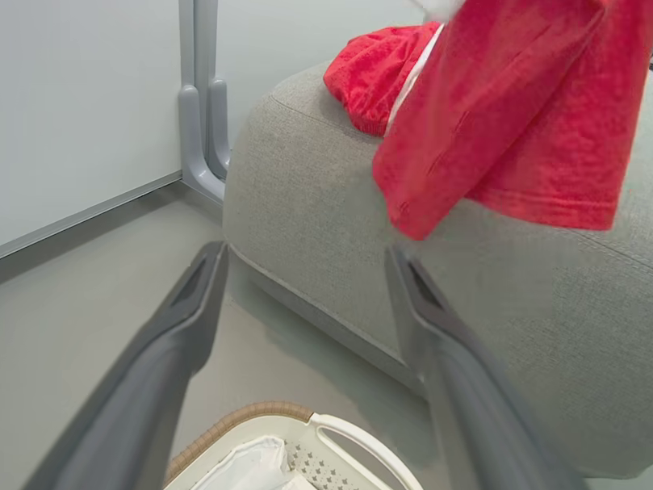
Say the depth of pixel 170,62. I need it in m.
About 0.558 meters.

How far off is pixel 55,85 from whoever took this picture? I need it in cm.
The depth is 43.3 centimeters.

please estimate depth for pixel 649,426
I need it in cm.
Roughly 33.3 centimeters from the viewpoint.

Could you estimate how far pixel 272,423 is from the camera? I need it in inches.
Roughly 13.2 inches from the viewpoint.

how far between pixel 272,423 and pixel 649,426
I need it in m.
About 0.306 meters, straight-line.

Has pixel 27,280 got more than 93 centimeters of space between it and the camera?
Nope.

